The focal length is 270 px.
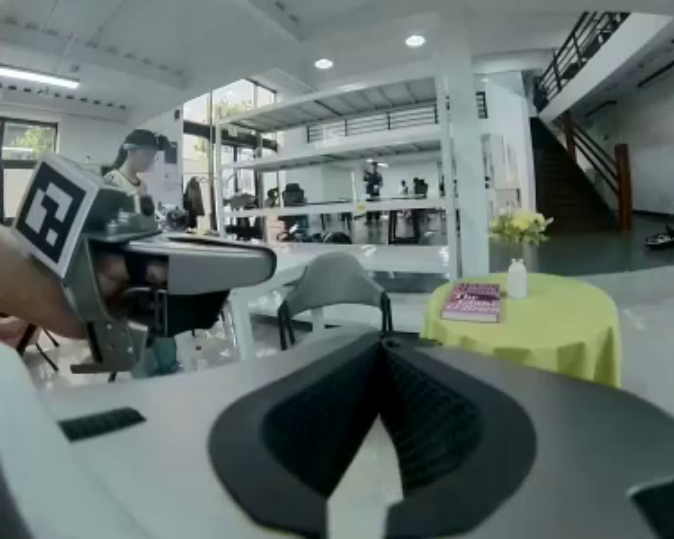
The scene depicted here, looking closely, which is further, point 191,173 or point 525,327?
point 191,173

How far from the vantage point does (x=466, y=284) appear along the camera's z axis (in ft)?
3.015

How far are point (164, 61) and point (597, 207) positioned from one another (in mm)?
6701

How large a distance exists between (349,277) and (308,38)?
2.376 meters

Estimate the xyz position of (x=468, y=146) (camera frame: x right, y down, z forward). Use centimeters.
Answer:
(99.3, -90.4, 173.5)

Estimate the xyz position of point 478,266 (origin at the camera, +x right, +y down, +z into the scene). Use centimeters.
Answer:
(110.1, 1.9, 196.2)

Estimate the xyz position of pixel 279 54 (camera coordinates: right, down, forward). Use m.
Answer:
(-0.704, -2.214, 2.285)

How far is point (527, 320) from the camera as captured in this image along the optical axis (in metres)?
0.670

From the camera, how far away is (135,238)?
7.40 inches

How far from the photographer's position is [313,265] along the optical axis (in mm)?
1489

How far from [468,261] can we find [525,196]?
2430 mm

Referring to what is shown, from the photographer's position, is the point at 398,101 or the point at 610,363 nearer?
the point at 610,363

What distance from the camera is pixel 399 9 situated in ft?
5.239

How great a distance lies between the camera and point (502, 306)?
0.771m

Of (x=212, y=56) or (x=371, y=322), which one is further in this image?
(x=212, y=56)

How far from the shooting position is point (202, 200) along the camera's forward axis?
558.9 cm

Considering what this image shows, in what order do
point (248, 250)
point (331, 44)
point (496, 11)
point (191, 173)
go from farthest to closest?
point (191, 173)
point (331, 44)
point (496, 11)
point (248, 250)

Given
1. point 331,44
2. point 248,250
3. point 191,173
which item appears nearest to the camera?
point 248,250

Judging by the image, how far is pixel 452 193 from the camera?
58.80 inches

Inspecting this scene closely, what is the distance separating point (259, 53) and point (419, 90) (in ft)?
6.411

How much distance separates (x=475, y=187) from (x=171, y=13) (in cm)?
313.1

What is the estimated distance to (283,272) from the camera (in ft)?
4.570

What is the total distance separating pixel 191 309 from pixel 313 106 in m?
2.205
